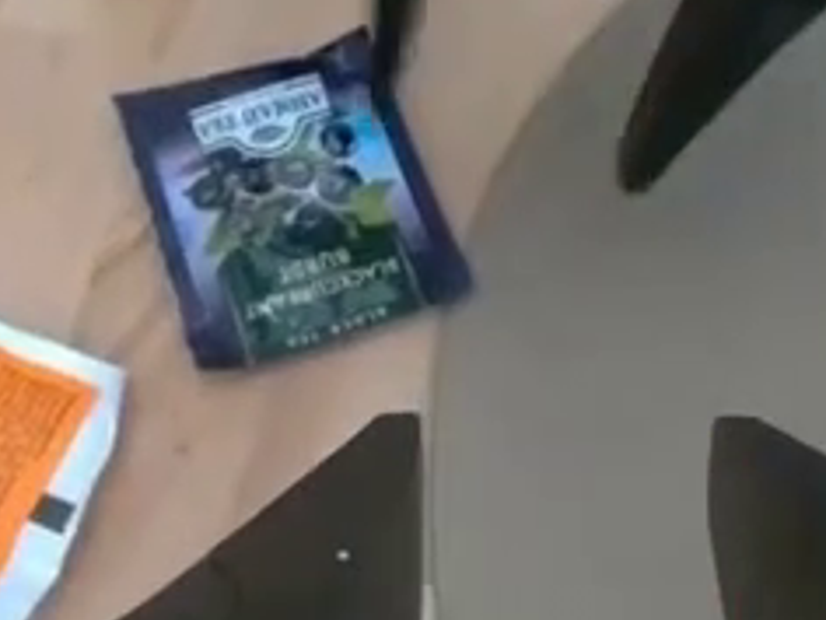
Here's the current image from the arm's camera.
Prompt: How wide does the dark blue tea packet measure? Use m. Round it. Leave out the unit.
Response: 0.06

